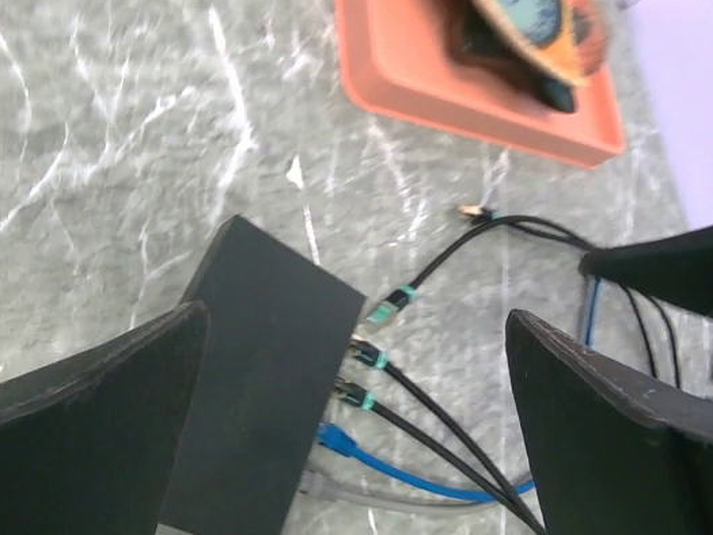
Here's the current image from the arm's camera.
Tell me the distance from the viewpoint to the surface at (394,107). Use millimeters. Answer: Around 420 mm.
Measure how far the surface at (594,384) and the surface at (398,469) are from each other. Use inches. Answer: Around 11.6 in.
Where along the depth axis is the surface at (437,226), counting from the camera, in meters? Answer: Around 0.433 m.
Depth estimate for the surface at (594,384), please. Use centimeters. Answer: Around 8.9 cm.
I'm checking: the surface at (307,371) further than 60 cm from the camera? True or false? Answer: False.
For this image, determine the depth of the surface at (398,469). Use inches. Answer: Around 14.2 in.
